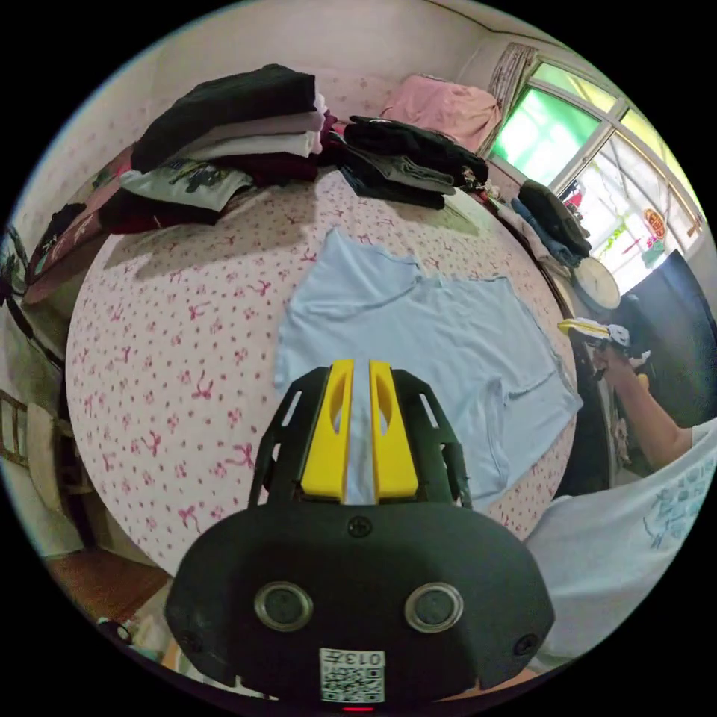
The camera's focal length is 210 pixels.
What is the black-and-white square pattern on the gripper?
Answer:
It is a QR code on a label.
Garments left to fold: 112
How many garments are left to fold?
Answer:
112 garments.
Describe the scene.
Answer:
A gripper with two fingers is held over a light blue garment spread on a bed or table with a pink-patterned white cover. Stacks of folded clothes sit toward the back, near a window. A person's arm and part of their light-coloured top are visible on the right.
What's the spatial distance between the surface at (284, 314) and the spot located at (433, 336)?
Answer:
195 millimetres
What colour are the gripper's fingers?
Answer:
Bright yellow.
